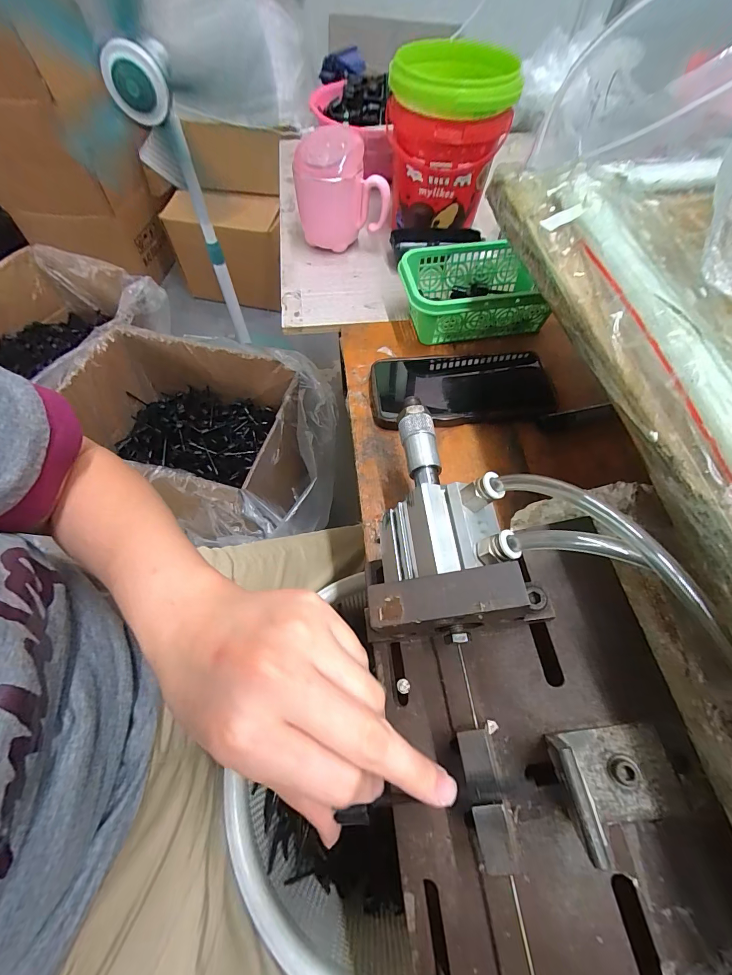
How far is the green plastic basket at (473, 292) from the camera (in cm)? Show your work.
Opposite edges: (407, 305), (549, 305)
Actual size ≈ 14.7 cm
Size in pixels = 549 - 407 = 142 px
Focal length ≈ 370 px
Depth = focal length · actual size / size in pixels = 370 · 14.7 / 142 = 38.3 cm
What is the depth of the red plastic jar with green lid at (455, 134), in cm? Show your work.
Opposite edges: (455, 38), (455, 230)
Actual size ≈ 22.4 cm
Size in pixels = 230 - 38 = 192 px
Depth = focal length · actual size / size in pixels = 370 · 22.4 / 192 = 43.2 cm
